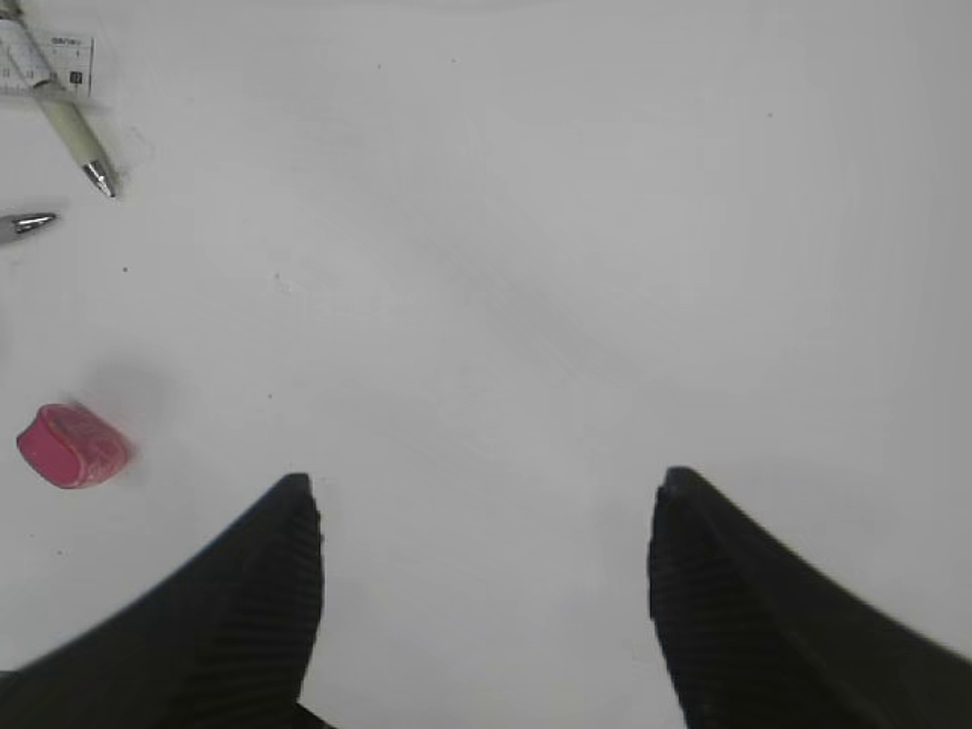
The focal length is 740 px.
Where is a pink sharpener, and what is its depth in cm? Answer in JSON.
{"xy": [70, 445], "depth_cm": 31.0}
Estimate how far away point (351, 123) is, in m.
0.341
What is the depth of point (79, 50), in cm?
32.8
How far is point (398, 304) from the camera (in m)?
0.347
